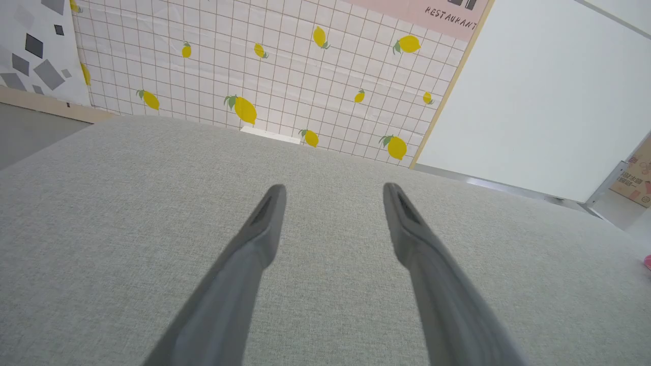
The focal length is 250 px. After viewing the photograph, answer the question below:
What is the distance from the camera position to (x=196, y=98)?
87.9 centimetres

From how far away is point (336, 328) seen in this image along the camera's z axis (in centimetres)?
18.1

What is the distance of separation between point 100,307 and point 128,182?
0.457 ft

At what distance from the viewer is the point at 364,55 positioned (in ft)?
2.636

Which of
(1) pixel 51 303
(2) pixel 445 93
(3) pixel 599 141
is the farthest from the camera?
(3) pixel 599 141

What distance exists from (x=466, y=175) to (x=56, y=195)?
55.18 inches

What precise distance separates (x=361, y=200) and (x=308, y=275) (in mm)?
136

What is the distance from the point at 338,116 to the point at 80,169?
0.753 metres

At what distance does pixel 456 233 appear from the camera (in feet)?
1.020

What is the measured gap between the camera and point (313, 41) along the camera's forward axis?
782mm

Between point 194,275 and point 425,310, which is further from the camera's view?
point 194,275

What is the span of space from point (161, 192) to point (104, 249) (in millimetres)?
76

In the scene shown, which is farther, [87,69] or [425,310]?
[87,69]

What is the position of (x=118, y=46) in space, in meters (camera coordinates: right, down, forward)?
(-0.671, -0.415, 0.785)

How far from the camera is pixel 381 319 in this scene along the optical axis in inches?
7.63

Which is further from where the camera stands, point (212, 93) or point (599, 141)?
point (599, 141)

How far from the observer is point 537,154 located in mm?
1179

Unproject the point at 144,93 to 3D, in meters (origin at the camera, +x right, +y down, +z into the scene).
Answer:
(-0.639, -0.284, 0.871)

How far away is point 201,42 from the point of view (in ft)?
2.566

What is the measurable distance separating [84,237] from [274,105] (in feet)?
2.490

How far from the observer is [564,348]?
0.210m

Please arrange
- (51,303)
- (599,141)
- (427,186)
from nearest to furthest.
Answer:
(51,303) < (427,186) < (599,141)

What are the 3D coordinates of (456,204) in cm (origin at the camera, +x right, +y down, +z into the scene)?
(20.5, 4.7, 38.0)
